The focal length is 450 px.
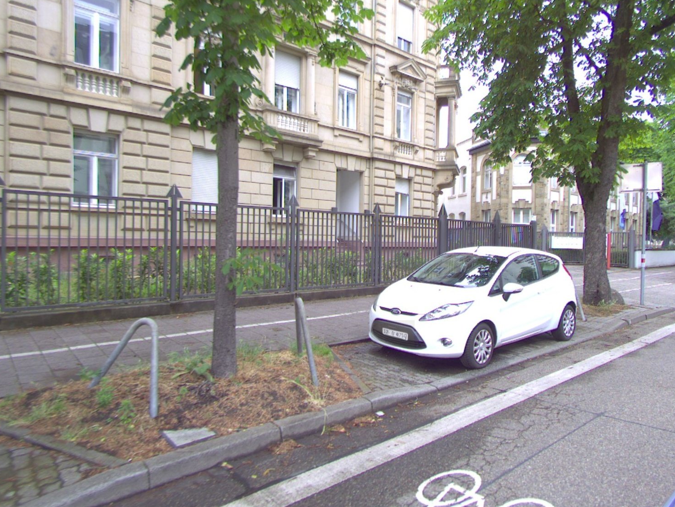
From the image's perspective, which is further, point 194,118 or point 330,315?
point 330,315

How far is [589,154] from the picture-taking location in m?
10.2

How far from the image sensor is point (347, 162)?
18.3 m

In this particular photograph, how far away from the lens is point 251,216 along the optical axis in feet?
51.3

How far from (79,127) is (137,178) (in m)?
1.90

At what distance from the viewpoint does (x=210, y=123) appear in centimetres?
425

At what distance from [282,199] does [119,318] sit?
44.0 ft

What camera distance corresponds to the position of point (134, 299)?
304 inches

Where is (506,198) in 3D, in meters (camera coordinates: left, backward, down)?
(-11.27, -29.93, -3.54)

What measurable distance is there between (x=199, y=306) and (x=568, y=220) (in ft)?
98.5

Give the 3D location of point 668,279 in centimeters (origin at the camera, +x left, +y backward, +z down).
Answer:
(-1366, -1843, 101)

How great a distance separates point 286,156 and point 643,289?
12.6 meters

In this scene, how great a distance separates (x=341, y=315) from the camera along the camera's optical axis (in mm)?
8368

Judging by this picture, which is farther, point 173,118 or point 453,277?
point 453,277

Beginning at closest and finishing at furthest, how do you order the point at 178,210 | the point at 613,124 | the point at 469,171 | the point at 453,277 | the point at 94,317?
the point at 453,277 → the point at 94,317 → the point at 613,124 → the point at 178,210 → the point at 469,171

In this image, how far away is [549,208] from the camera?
29.7 metres

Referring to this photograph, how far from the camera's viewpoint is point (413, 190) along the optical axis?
20.8 m

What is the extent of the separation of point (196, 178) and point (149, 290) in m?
5.68

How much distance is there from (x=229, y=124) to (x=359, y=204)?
15.2 meters

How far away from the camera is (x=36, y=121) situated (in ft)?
37.7

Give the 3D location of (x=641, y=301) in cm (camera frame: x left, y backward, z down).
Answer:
(-753, -1110, 114)

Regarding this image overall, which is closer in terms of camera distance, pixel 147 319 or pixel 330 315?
pixel 147 319

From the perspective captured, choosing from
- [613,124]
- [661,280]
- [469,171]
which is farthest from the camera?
[469,171]
